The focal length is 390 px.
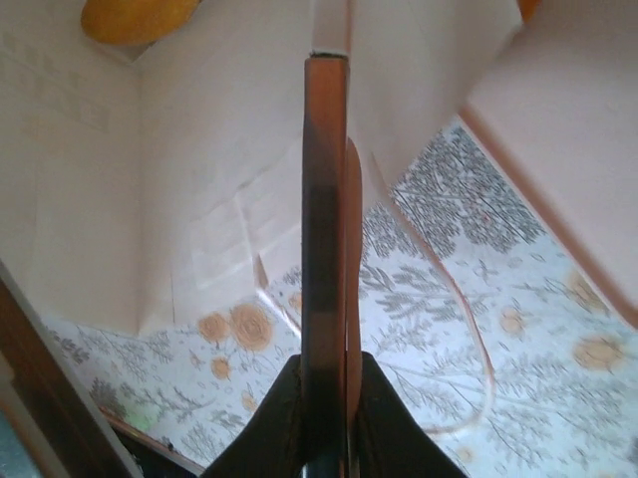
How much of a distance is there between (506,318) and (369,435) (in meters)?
0.199

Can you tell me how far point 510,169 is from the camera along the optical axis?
212 millimetres

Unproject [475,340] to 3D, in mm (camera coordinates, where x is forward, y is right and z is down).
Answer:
(240, 96, 60)

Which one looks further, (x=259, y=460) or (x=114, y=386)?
(x=114, y=386)

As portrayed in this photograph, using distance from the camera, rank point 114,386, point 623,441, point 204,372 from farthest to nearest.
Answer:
1. point 114,386
2. point 204,372
3. point 623,441

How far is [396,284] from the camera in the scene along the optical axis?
256mm

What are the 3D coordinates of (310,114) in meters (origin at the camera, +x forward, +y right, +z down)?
(0.069, -0.002, -0.023)

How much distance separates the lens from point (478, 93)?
0.213 meters

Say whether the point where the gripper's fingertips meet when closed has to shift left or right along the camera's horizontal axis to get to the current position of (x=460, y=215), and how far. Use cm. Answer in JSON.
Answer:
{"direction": "right", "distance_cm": 8.2}

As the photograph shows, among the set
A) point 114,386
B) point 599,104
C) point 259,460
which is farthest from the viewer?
point 114,386

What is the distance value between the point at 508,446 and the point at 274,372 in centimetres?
17.2

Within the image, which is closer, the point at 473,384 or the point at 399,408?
the point at 399,408

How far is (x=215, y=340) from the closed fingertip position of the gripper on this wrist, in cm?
26.1

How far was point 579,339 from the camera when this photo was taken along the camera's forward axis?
0.706 ft

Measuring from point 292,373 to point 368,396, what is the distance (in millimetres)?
17

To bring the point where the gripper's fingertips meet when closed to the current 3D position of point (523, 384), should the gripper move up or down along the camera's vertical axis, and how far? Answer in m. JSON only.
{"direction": "down", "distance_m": 0.054}

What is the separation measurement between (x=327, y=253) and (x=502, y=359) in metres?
0.210

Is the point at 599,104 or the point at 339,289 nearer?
the point at 339,289

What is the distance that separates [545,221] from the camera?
20.9 cm

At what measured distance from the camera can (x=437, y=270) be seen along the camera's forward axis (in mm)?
243

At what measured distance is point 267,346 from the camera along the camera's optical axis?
311 millimetres

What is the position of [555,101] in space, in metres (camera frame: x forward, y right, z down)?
(0.199, 0.122, -0.073)

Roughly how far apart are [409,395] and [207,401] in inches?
7.42

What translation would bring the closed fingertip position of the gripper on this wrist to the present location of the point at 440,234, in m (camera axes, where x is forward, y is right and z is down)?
(0.143, 0.072, -0.037)

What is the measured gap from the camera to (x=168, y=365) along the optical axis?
36.6cm

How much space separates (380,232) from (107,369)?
33.9 centimetres

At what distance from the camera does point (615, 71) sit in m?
0.187
